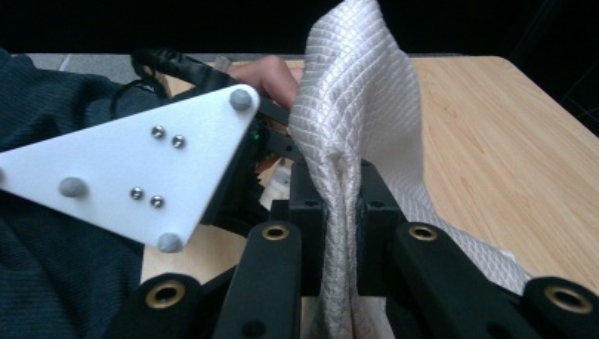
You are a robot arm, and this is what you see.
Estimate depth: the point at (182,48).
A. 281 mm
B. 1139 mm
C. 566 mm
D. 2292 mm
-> B
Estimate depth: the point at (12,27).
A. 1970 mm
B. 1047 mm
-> B
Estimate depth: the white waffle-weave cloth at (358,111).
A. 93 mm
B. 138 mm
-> A
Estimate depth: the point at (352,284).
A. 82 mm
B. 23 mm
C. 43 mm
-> A
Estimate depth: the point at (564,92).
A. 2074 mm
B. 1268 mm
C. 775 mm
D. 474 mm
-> B
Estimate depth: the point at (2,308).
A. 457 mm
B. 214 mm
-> B
